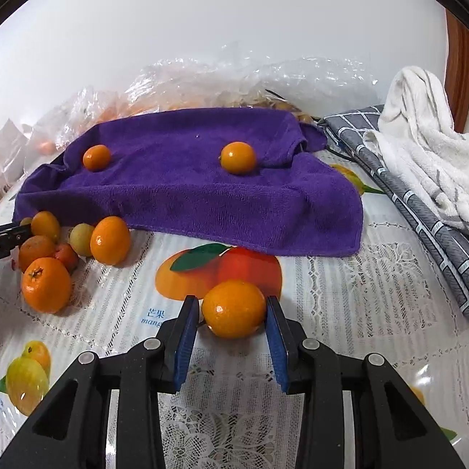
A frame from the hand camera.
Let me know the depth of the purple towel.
15 centimetres

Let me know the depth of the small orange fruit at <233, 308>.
10 centimetres

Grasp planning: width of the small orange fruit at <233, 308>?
3 centimetres

